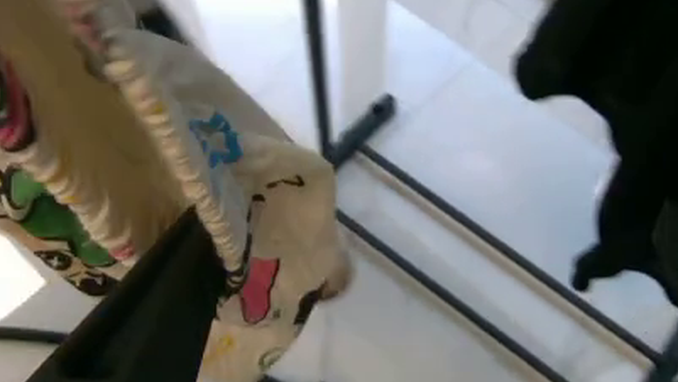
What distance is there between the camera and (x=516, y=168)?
3.673 feet

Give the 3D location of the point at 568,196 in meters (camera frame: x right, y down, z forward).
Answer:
(0.474, 0.011, 1.081)

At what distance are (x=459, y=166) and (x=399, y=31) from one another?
392mm

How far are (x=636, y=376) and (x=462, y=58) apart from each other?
776 mm

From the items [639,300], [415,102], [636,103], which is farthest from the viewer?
[415,102]

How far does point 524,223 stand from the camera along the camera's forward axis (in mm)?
1060

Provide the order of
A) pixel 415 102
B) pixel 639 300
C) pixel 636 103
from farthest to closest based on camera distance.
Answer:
pixel 415 102
pixel 639 300
pixel 636 103

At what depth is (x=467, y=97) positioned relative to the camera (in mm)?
1213

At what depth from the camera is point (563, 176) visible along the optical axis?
1.103 m

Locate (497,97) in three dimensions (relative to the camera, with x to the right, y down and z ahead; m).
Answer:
(0.357, -0.211, 1.207)

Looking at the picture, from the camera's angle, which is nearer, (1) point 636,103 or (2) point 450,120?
(1) point 636,103

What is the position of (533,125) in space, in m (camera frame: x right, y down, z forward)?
(0.426, -0.144, 1.167)

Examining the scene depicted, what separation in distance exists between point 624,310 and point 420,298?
39.0cm

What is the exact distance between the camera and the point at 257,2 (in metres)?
1.403

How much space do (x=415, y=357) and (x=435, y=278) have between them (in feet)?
0.514

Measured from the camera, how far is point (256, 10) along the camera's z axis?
1.391 meters

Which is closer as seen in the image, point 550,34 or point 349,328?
point 550,34

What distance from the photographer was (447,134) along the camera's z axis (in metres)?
1.171

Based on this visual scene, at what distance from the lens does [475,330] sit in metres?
0.980

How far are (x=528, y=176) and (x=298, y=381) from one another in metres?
0.613

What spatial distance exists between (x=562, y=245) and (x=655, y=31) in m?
0.760

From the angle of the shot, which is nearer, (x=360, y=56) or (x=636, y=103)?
(x=636, y=103)

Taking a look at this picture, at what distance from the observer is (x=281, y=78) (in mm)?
1287
